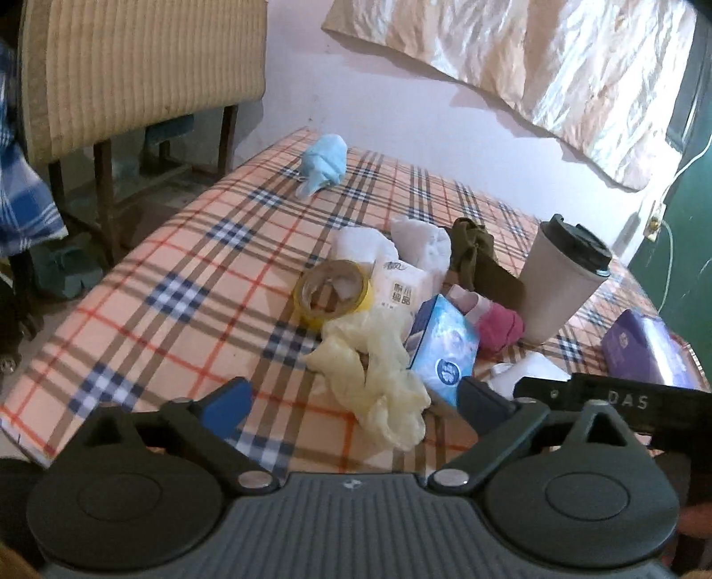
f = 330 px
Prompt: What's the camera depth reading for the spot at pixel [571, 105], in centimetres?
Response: 79.2

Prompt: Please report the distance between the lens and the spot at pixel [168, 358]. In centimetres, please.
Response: 19.4

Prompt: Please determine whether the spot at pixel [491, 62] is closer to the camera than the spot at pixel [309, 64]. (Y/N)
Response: Y

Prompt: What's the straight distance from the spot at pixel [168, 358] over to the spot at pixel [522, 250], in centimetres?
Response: 51.5

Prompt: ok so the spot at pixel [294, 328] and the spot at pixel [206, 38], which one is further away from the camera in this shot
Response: spot at pixel [206, 38]

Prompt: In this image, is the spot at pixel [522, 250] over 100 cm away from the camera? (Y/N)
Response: N

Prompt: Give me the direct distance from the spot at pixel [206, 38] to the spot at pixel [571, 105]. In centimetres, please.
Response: 111.6

